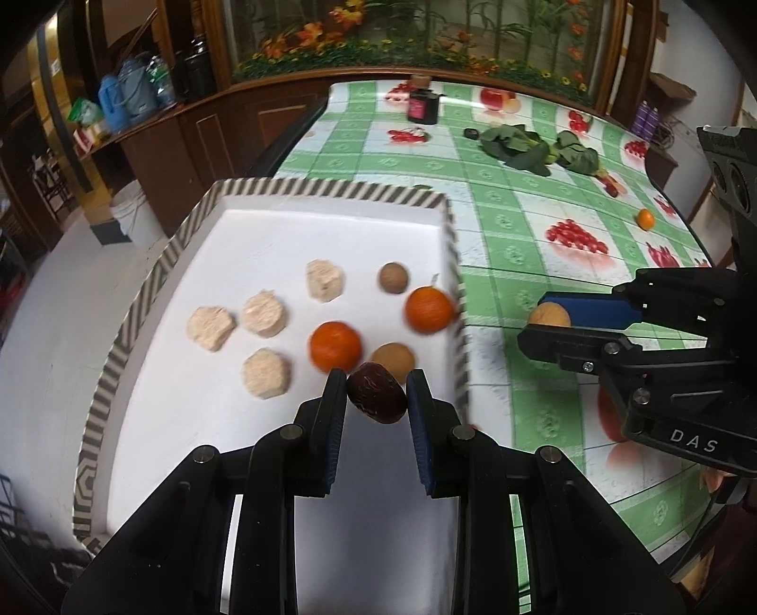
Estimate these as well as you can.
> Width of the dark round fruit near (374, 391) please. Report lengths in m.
0.019 m
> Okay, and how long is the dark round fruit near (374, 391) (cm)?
2.8 cm
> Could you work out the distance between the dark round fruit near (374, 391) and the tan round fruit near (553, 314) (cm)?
9.3 cm
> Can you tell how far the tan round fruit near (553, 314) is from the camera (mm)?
124 mm
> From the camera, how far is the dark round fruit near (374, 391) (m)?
0.113 m
